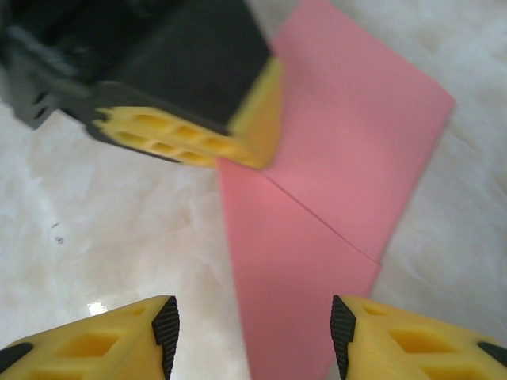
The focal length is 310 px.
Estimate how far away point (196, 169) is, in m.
0.18
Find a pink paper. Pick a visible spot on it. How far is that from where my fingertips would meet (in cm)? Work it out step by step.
Where the fingertips would meet: at (255, 311), depth ≈ 9.3 cm
Pink paper: at (312, 219), depth ≈ 15.4 cm
Ahead = object depth - fingertip depth = 15.4 - 9.3 = 6.1 cm
Right of the fingertips ≈ 2.8 cm
Down from the fingertips ≈ -2.2 cm
Total distance = √(ahead² + right² + down²) = √(6.1² + 2.8² + (-2.2)²) = 7.1 cm
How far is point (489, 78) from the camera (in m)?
0.17
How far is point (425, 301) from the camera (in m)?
0.14
